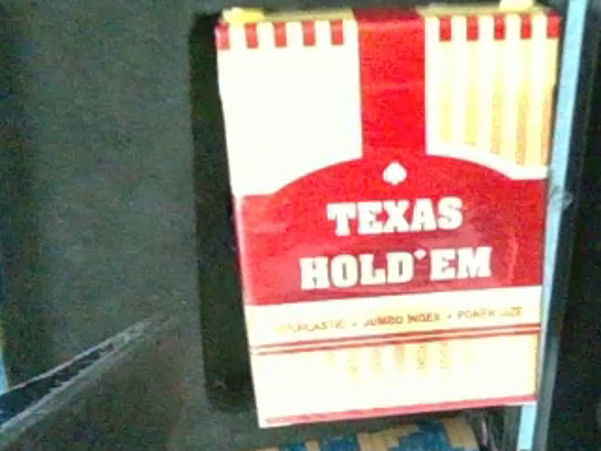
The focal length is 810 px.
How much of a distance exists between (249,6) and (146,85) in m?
0.025

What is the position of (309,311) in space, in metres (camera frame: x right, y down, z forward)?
(0.003, 0.019, 0.175)

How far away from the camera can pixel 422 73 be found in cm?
15.4

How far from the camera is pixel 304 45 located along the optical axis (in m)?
0.153

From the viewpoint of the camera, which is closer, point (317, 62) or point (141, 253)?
point (317, 62)

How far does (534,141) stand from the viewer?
0.522 feet

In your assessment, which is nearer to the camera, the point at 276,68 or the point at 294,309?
the point at 276,68

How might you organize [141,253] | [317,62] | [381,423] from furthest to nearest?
[381,423] > [141,253] > [317,62]

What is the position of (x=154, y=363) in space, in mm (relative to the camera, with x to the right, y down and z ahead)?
(-23, 22, 135)

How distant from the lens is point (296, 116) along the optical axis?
0.518ft

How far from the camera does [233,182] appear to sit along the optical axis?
16.4 centimetres

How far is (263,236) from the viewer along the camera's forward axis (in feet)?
0.551

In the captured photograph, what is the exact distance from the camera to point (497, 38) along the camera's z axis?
0.495ft

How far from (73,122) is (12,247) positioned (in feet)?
0.092

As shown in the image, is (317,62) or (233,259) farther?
(233,259)

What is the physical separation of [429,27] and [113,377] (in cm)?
8.4

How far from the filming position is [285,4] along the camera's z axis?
163 mm

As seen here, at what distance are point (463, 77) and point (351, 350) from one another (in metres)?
0.065

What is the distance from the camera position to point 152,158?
0.549ft

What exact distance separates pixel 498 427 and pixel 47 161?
13.0cm

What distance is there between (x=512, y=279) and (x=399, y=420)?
0.179ft

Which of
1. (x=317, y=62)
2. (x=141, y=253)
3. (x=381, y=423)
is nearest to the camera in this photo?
(x=317, y=62)

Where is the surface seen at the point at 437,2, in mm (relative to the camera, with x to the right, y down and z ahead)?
(29, -47, 168)
